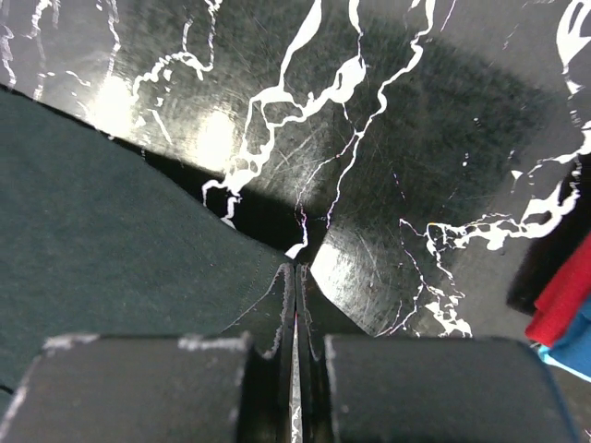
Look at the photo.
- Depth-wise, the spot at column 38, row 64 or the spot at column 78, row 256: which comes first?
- The spot at column 38, row 64
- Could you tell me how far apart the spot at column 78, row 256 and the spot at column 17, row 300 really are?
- 72 mm
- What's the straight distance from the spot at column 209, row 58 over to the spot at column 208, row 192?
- 66 mm
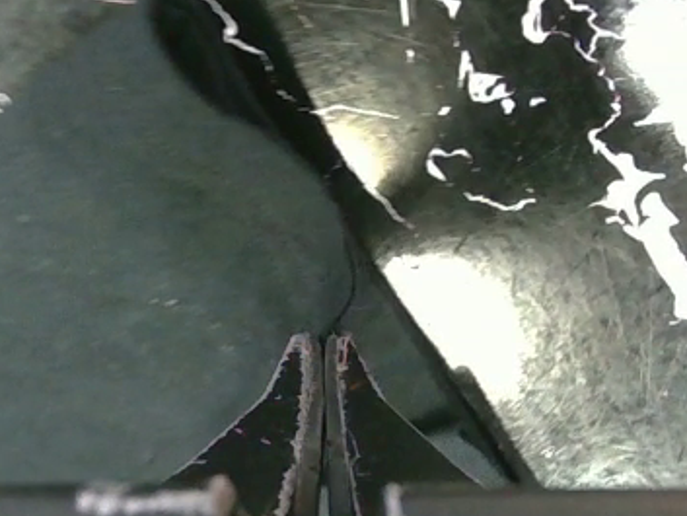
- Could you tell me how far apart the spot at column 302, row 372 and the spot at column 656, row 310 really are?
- 80 mm
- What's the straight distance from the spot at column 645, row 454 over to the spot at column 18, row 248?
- 159 mm
